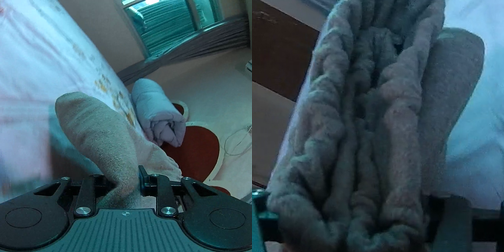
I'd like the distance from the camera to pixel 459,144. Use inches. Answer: 11.4 inches
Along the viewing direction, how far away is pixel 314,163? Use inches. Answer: 4.2 inches
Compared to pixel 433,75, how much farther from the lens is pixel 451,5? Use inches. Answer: 11.5 inches
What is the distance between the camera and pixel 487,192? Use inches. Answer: 9.2 inches
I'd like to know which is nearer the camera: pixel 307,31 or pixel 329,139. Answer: pixel 329,139
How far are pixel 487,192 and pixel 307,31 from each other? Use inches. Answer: 83.4 inches
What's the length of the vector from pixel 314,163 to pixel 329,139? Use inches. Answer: 0.4 inches
